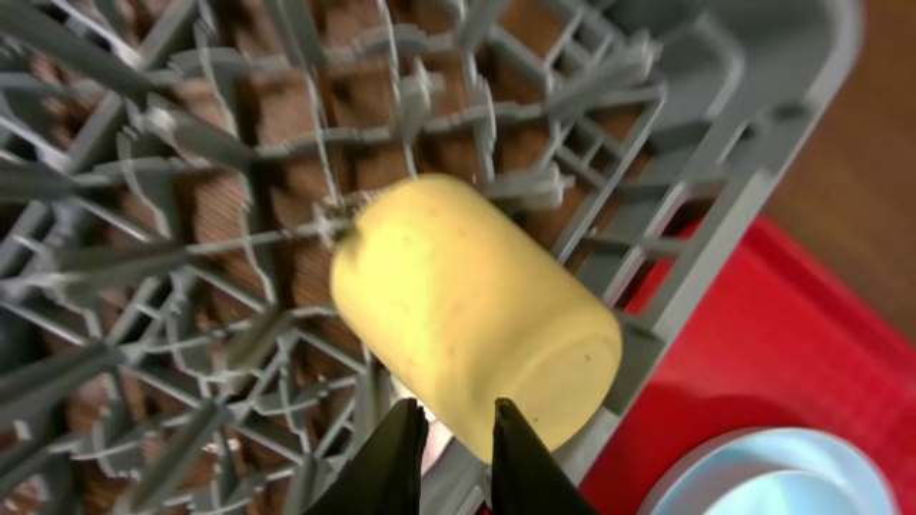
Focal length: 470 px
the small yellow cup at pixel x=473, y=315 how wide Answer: 62 mm
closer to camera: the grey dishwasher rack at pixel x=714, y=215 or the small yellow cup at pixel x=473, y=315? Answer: the small yellow cup
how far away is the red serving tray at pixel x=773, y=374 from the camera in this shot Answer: 280 mm
